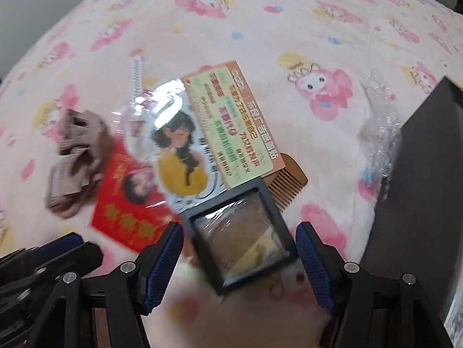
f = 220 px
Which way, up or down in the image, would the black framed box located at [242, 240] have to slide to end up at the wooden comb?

up

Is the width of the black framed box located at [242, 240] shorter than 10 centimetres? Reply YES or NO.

YES

